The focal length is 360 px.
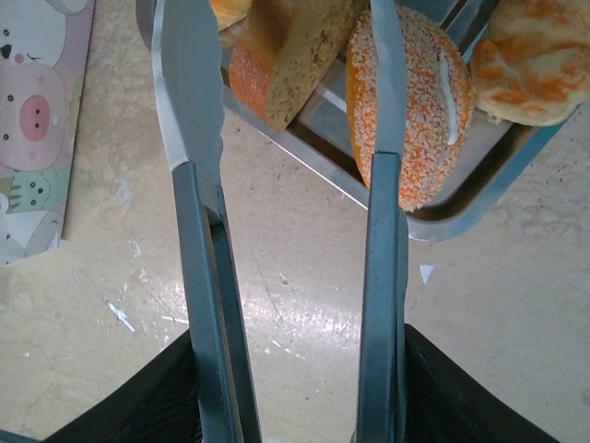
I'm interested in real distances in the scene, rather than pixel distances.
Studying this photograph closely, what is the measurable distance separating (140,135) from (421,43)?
19.5 centimetres

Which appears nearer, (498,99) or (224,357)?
(224,357)

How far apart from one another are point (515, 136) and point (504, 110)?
0.150ft

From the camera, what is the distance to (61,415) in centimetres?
33.3

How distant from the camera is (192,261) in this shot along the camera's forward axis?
0.270ft

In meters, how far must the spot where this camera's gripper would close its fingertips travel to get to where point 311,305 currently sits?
0.17

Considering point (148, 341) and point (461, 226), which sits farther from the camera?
point (148, 341)

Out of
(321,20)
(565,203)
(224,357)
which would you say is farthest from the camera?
(565,203)

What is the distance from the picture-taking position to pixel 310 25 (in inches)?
6.11

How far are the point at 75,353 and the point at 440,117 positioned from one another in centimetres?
34.2

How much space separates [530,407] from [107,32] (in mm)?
394

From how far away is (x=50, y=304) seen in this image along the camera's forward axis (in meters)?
0.31

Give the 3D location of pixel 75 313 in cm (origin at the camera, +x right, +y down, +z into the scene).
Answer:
(-18.7, 8.0, 30.5)

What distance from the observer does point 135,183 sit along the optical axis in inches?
10.59

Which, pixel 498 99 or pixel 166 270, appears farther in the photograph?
pixel 166 270

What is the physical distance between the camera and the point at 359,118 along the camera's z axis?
187 mm

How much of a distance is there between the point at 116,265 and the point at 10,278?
0.11m

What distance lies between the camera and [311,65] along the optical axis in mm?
188

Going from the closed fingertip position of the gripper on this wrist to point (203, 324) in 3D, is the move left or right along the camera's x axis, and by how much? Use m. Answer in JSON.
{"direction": "left", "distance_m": 0.022}

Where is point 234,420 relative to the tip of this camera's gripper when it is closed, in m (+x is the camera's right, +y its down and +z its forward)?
(-0.014, 0.010, -0.020)

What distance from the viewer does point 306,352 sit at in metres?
0.27

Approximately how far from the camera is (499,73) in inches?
6.72

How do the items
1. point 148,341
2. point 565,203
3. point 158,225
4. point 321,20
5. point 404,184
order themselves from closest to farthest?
point 321,20 < point 404,184 < point 565,203 < point 158,225 < point 148,341

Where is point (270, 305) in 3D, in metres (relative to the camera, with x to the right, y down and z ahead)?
(-0.018, 0.064, 0.270)

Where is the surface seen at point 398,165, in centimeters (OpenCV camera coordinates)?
(2.5, -1.3, 8.8)

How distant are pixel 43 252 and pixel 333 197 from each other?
24.5cm

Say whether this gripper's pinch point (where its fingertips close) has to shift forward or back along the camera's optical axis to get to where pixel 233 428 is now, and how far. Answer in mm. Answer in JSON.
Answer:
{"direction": "back", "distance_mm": 21}
